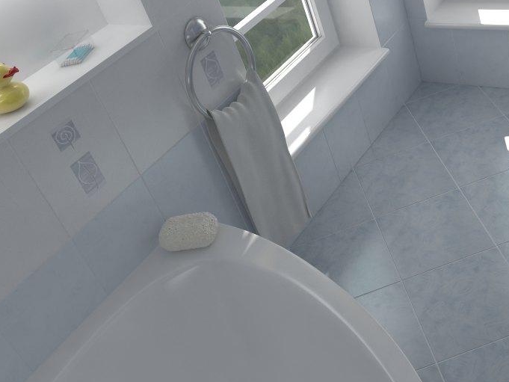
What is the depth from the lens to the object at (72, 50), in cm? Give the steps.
Edge pixels: (54, 59), (92, 38)
True size across the line of sight ~ 11.5 cm
Size in the image = sqrt((92 - 54)**2 + (59 - 38)**2) = 43 px
Focal length ~ 660 px
Depth = focal length * true size / size in the image = 660 * 11.5 / 43 = 176.5 cm
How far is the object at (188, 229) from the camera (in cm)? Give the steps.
Edge pixels: (158, 236), (217, 228)
True size across the line of sight ~ 16.9 cm
Size in the image = sqrt((217 - 158)**2 + (236 - 228)**2) = 60 px
Depth = focal length * true size / size in the image = 660 * 16.9 / 60 = 185.9 cm
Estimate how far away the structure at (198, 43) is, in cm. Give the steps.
Edge pixels: (204, 21), (204, 118)
True size across the line of sight ~ 29.4 cm
Size in the image = 118 - 21 = 97 px
Depth = focal length * true size / size in the image = 660 * 29.4 / 97 = 200.0 cm
